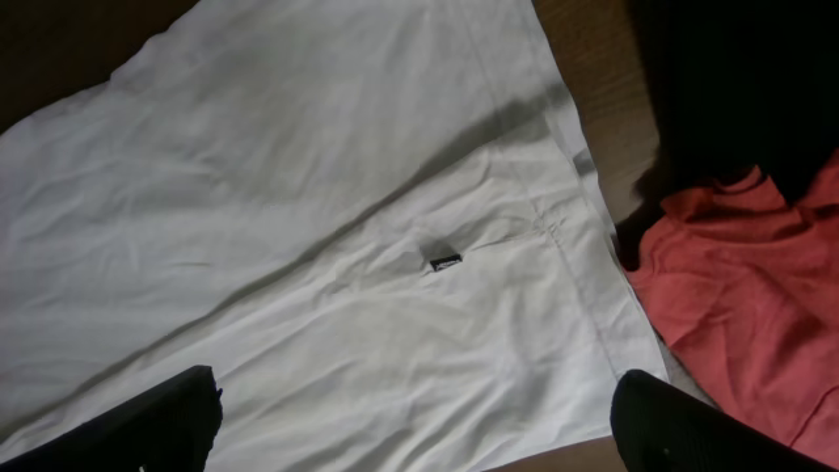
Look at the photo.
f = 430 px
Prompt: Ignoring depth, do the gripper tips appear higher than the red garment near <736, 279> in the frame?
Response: no

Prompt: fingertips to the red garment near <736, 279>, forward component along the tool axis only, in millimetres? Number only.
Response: 115

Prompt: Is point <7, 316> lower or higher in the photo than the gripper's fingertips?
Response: higher

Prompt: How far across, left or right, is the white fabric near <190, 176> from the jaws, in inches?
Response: left: 5.0

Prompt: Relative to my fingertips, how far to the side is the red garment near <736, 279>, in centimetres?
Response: right: 16.2

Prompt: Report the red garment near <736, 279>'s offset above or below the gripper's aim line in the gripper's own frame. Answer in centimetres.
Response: down: 3.9

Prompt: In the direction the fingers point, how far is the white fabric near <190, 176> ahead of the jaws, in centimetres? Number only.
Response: 15.6

